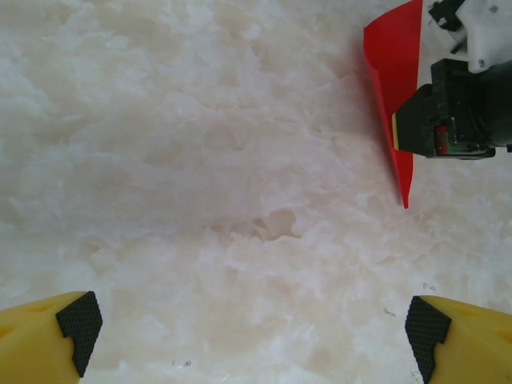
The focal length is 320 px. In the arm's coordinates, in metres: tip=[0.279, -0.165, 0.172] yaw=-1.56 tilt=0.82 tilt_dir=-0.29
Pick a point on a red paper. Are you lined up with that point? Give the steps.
Red paper: pixel (392, 38)
Going straight down, the gripper lands at: (188, 302)
Gap right in the picture ≈ 0.191 m
Gap up in the picture ≈ 0.269 m
Picture right, in the arm's axes = (cos(yaw), sin(yaw)) = (cos(-1.56), sin(-1.56)) = (0.011, -1.000)
Picture up, in the arm's axes = (-sin(yaw), cos(yaw)) = (1.000, 0.011)
Move = gap right · picture right + gap up · picture up = 0.191 · (0.011, -1.000) + 0.269 · (1.000, 0.011) = (0.271, -0.188) m
New position = tip + move = (0.279, -0.165) + (0.271, -0.188) = (0.550, -0.353) m
Length of the move = √(0.271² + (-0.188)²) = 0.330 m
Lined up (within 0.02 m)? 0.330 ≥ 0.02, so no
